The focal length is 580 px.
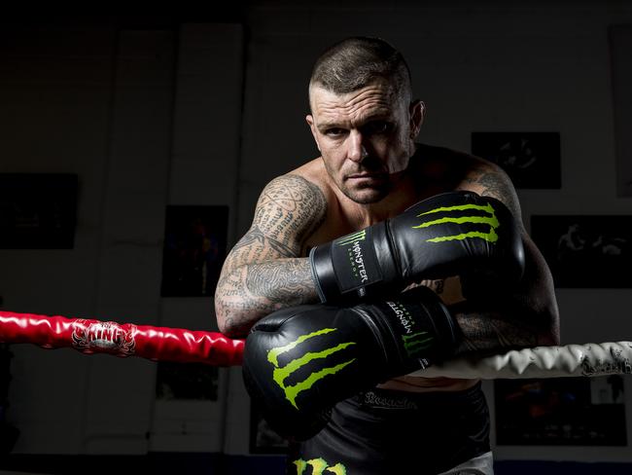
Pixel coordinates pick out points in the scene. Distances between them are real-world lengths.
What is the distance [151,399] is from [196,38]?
2233 millimetres

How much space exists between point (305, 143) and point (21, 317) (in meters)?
2.58

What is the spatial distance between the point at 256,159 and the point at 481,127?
141 centimetres

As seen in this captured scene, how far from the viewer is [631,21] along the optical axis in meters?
3.60

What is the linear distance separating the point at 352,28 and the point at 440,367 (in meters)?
3.22

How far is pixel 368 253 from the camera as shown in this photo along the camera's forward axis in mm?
897

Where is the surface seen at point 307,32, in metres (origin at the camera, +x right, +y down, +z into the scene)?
(-0.05, -1.32, 3.76)

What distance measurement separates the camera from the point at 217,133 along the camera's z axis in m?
3.62

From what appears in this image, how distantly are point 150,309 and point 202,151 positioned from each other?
3.34 feet

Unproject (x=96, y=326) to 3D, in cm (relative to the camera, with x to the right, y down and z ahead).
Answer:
(-46, 19, 122)

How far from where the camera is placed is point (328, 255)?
0.94 m

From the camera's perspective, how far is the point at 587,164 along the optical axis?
3.51 metres

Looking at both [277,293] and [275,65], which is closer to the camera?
[277,293]

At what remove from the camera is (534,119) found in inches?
140

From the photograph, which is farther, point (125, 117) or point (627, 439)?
point (125, 117)

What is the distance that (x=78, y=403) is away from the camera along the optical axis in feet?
11.4

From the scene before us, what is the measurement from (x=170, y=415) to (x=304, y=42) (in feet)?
7.98

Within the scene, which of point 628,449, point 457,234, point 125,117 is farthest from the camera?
point 125,117

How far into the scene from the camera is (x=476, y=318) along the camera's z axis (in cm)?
94

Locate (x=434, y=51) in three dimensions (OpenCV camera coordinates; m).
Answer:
(0.75, -1.17, 3.67)

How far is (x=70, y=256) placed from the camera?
365 centimetres

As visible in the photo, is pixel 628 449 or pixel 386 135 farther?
pixel 628 449

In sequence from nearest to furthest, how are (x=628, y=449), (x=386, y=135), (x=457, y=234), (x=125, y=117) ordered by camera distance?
(x=457, y=234) < (x=386, y=135) < (x=628, y=449) < (x=125, y=117)
